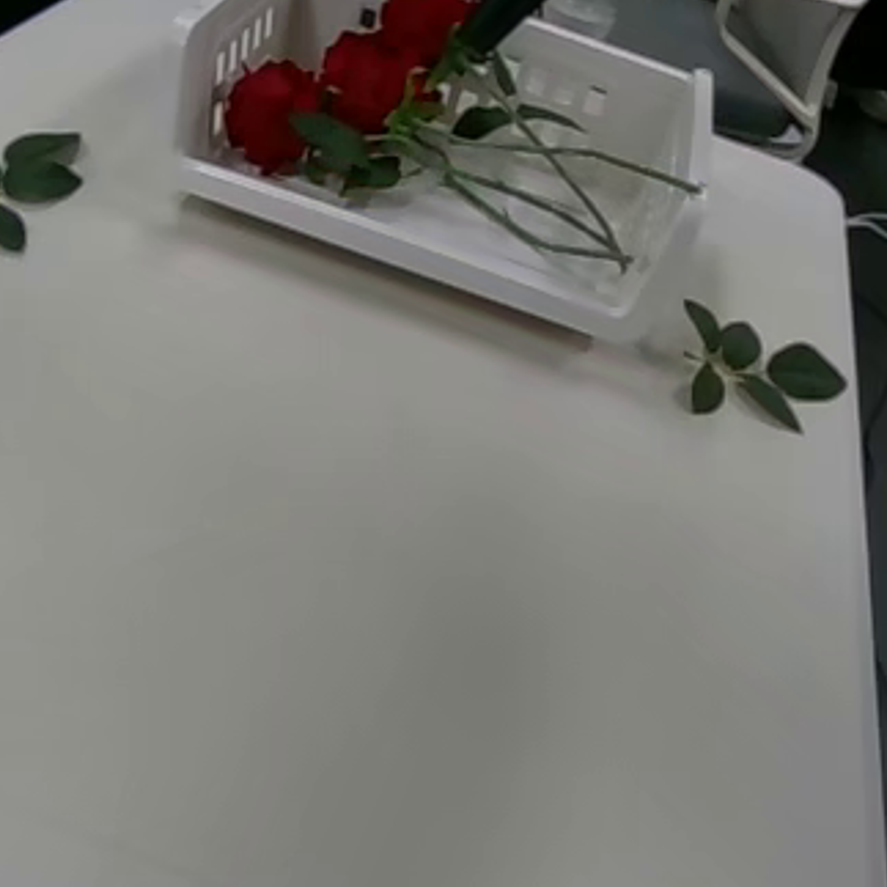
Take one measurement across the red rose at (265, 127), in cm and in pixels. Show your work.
Physical span ≈ 7.5 cm
Endpoints: (254, 163), (286, 61)
Apparent span = √((286 − 254)² + (163 − 61)²) = 107 px
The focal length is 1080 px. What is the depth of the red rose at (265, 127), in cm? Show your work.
Depth = focal length × physical span ÷ apparent span = 1080 × 7.5 ÷ 107 = 75.7 cm
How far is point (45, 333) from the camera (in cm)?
62.6
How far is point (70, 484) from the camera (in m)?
0.548
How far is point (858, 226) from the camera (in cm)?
277.7
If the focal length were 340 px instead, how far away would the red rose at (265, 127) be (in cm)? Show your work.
Depth = focal length × physical span ÷ apparent span = 340 × 7.5 ÷ 107 = 23.8 cm
